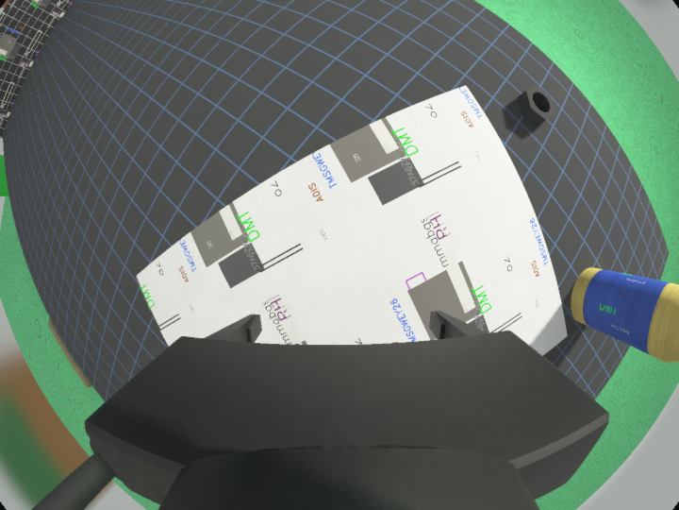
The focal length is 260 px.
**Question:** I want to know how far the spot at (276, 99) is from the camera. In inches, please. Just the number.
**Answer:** 6.0

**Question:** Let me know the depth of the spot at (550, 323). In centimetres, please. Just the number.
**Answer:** 15.0

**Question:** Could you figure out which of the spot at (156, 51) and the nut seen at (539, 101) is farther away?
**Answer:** spot at (156, 51)

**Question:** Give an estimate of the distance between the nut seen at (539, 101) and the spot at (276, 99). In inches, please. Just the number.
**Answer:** 7.7

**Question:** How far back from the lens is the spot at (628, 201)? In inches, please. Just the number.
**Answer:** 5.2

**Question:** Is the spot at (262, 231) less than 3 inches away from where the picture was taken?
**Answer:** no

